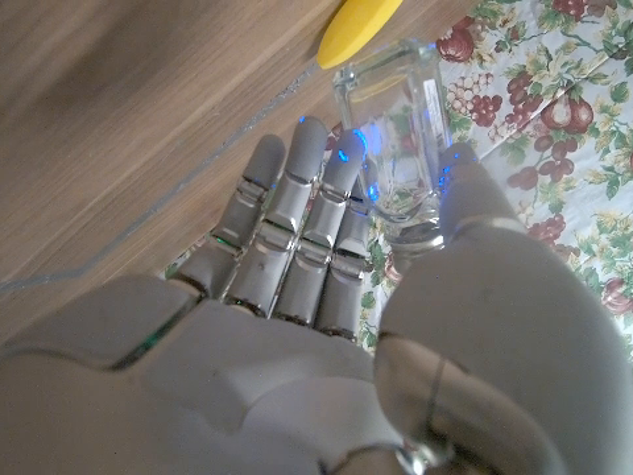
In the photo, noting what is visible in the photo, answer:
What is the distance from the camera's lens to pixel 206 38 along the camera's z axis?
0.660 feet

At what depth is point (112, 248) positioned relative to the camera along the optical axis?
375 mm

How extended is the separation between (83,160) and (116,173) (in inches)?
1.47

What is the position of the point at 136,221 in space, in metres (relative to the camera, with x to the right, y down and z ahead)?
(-0.209, -0.017, 0.357)

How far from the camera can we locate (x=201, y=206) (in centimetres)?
45.7

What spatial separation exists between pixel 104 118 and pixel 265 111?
0.172 meters

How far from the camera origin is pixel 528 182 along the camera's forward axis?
1.814 ft

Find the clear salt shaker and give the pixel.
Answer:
[404, 147]

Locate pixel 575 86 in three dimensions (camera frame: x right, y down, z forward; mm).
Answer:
(483, -259, 534)

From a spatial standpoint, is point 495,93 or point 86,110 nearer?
point 86,110

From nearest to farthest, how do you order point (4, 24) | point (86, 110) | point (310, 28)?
point (4, 24)
point (86, 110)
point (310, 28)

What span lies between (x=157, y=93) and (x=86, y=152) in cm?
6.3

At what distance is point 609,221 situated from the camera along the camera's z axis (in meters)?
0.535

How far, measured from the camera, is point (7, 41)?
0.440 feet

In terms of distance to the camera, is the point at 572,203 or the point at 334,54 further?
the point at 572,203

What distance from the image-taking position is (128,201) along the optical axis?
30.5cm

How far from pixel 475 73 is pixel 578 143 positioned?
22.8 cm

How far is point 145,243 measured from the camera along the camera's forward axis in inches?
17.02
